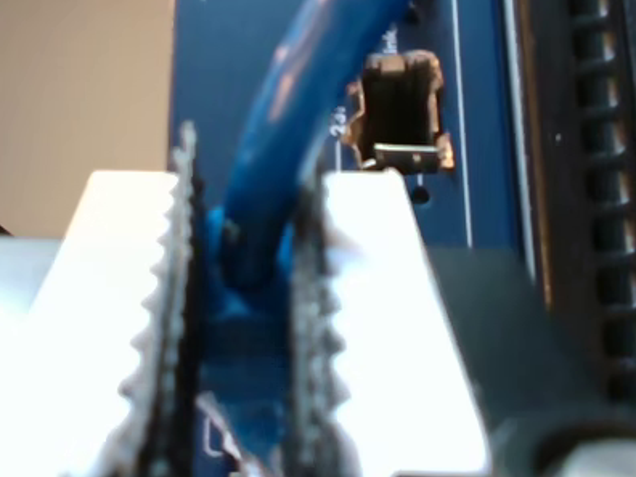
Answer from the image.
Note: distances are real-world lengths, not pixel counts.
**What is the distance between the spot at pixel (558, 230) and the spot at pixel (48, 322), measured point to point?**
The distance separating the spot at pixel (558, 230) and the spot at pixel (48, 322) is roughly 70 mm.

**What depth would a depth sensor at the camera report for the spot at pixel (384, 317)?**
Measured from the camera, the spot at pixel (384, 317) is 82 mm away.

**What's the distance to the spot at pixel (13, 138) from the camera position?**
The z-distance from the camera to the spot at pixel (13, 138) is 4190 mm.

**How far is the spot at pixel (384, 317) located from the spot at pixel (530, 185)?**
The estimated distance from the spot at pixel (530, 185) to the spot at pixel (384, 317) is 55 mm.

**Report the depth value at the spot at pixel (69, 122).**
From the lens, the spot at pixel (69, 122) is about 4288 mm away.

